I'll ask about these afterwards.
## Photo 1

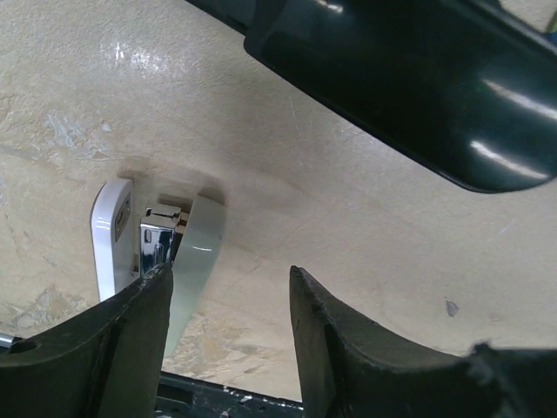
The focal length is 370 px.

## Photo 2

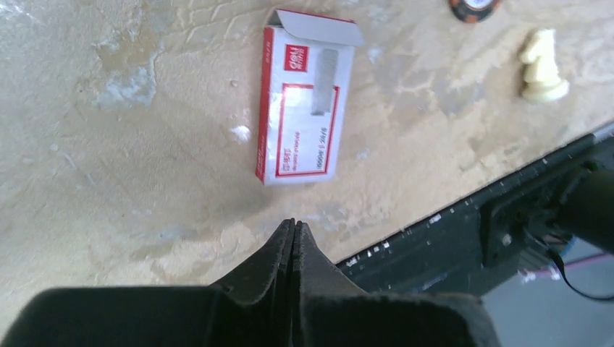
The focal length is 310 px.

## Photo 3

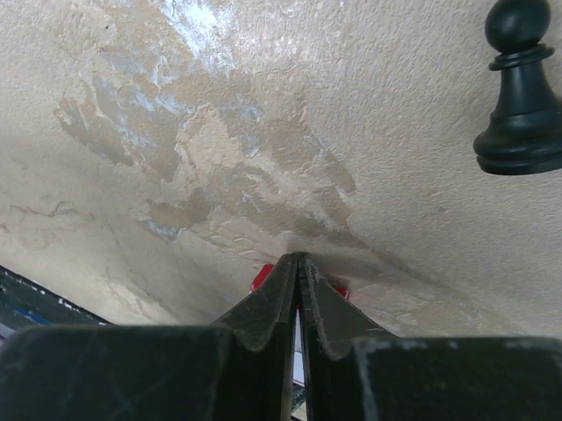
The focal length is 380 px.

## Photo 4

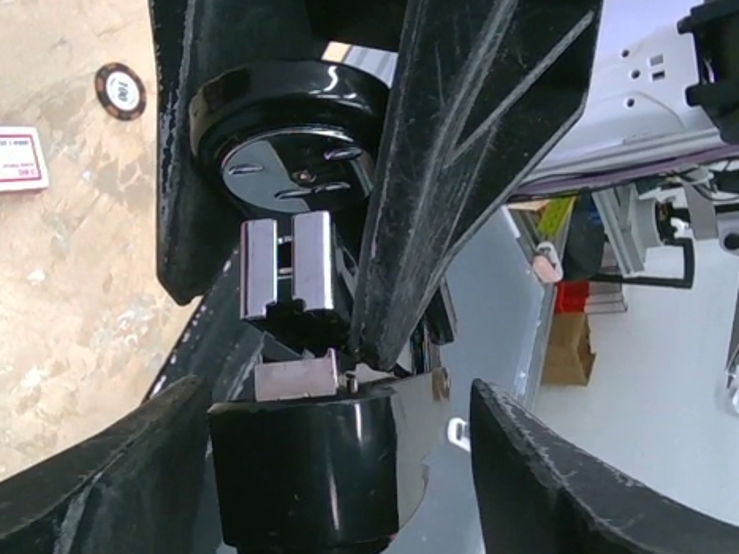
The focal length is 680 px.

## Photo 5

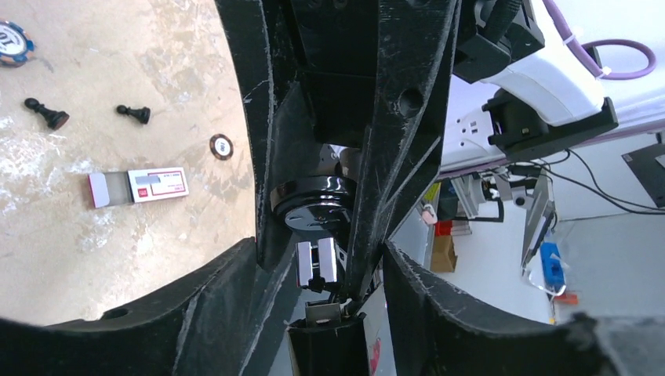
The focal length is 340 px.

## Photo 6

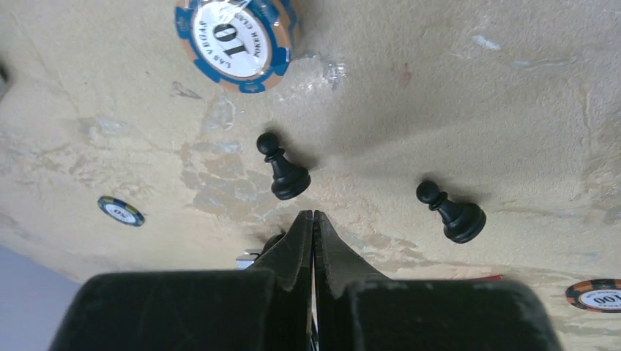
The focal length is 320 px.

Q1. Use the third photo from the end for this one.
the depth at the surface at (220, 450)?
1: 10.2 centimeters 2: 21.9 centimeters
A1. 1

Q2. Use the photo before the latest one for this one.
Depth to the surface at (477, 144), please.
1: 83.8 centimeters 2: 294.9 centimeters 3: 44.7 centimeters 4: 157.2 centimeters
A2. 3

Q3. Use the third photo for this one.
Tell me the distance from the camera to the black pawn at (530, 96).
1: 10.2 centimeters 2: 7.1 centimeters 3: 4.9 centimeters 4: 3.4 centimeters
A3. 2

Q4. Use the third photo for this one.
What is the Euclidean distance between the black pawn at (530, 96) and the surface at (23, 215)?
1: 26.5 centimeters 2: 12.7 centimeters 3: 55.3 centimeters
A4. 1

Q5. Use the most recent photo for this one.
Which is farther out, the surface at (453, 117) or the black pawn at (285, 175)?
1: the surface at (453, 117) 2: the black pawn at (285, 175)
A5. 2

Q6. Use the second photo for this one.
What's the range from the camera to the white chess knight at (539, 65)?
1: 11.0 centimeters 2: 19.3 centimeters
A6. 2

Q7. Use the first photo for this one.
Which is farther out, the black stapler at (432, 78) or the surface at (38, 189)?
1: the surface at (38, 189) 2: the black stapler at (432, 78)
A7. 1

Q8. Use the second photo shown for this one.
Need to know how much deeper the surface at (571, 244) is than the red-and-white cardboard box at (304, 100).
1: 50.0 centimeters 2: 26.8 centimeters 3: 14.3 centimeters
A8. 3

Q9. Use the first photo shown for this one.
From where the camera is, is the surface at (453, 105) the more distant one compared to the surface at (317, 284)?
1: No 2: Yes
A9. 1

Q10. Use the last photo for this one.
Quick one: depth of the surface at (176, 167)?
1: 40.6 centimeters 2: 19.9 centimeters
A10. 2

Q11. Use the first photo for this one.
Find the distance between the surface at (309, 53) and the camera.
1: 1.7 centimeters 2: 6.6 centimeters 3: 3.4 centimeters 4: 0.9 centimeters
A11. 2

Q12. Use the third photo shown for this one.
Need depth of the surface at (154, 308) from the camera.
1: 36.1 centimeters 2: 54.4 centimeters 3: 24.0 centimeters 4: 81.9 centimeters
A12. 3

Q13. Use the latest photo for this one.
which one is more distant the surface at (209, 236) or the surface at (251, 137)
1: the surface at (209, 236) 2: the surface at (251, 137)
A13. 1

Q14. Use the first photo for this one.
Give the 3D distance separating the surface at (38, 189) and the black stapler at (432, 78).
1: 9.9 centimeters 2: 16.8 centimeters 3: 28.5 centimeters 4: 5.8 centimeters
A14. 2

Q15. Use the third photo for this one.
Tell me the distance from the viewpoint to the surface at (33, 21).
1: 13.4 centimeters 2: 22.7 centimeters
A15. 1

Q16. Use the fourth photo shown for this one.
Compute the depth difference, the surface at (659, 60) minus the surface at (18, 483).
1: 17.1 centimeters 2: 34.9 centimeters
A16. 2

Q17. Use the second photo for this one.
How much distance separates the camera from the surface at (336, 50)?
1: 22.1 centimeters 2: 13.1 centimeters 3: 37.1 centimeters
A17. 2

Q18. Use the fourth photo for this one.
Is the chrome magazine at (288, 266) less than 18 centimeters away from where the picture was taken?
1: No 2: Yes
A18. 2

